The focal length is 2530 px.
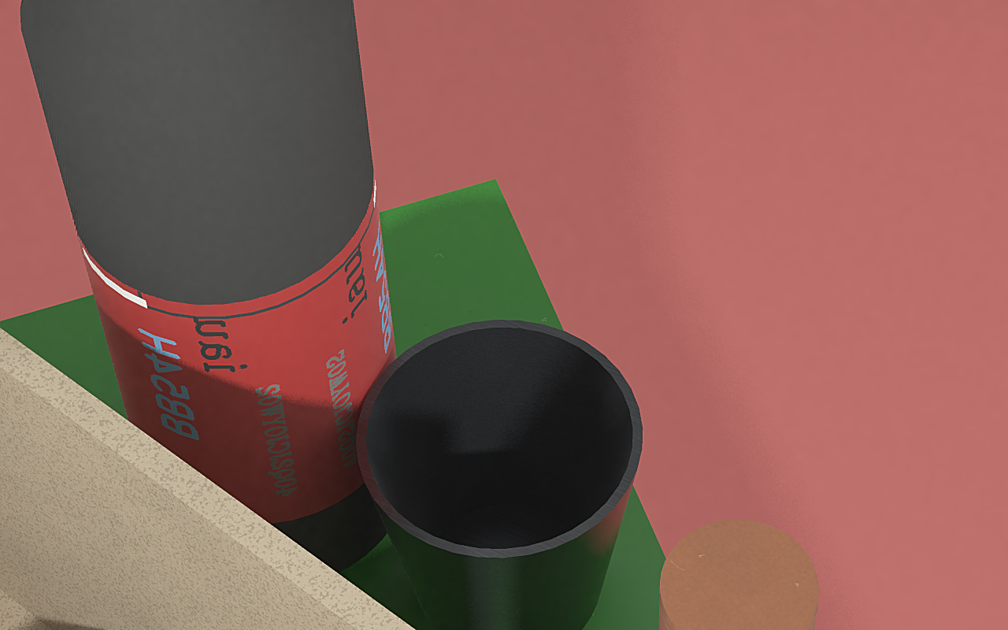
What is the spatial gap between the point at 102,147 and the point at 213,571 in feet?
0.379

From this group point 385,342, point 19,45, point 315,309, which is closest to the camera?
point 315,309

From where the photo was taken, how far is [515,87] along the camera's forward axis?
206.6cm

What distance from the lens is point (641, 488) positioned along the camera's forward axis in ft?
6.000

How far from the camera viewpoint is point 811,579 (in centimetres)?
47.8

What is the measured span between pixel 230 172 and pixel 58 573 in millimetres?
172

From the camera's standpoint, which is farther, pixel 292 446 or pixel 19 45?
pixel 19 45

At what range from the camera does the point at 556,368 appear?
0.791m

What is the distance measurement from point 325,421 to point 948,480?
3.692 feet

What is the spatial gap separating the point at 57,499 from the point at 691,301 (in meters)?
1.238

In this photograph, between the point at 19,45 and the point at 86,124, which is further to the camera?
the point at 19,45

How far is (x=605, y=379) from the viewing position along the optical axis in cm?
77.6

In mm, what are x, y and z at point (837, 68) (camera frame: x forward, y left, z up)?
(2066, -273, 202)

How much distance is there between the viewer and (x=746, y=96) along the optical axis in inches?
80.74

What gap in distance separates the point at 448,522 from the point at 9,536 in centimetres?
14.5

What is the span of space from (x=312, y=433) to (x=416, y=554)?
50mm

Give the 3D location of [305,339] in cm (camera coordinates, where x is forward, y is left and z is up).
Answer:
(73.0, 5.7, -0.7)

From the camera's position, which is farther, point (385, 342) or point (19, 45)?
point (19, 45)

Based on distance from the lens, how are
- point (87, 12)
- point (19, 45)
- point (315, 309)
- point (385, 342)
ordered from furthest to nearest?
point (19, 45) > point (385, 342) > point (315, 309) > point (87, 12)

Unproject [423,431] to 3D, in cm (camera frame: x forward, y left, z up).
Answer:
(80.2, 2.6, -3.7)

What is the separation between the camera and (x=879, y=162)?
200.4 cm

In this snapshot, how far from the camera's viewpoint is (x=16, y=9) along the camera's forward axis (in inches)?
84.21

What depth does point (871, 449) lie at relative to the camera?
72.51 inches
